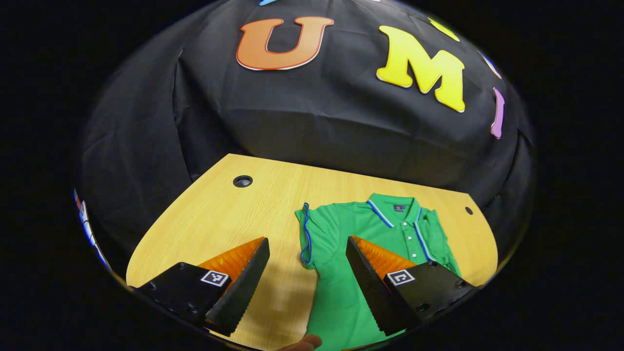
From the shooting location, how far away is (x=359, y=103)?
0.38 m

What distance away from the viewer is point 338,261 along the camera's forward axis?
0.757 feet

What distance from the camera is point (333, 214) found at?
1.066 feet

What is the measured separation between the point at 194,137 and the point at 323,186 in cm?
54.3

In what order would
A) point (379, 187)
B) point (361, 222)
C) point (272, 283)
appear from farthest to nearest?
point (379, 187), point (361, 222), point (272, 283)

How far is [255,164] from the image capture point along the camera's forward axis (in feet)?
1.53

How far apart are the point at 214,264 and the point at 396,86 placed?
21.62 inches

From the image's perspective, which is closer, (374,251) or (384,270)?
(384,270)

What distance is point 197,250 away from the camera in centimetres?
19.5

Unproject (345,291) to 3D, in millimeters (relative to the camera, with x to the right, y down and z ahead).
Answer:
(55, 202, 178)

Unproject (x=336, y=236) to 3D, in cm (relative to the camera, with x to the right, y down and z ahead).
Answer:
(4.9, 12.6, 27.7)

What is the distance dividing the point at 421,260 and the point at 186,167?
33.15 inches

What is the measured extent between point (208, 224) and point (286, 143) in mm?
348

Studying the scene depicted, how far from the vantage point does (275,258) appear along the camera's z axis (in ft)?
0.73

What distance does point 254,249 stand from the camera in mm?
117

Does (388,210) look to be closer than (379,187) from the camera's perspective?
Yes

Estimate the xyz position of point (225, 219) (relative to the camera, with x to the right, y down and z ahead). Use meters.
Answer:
(-0.173, 0.095, 0.272)

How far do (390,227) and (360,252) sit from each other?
24.0 centimetres

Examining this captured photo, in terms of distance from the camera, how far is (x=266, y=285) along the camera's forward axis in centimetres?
17.8

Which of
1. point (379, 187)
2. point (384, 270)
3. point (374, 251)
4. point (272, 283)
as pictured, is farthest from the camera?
point (379, 187)

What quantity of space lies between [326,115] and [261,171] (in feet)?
0.87

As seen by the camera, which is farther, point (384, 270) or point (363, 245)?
point (363, 245)

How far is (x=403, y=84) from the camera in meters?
0.32
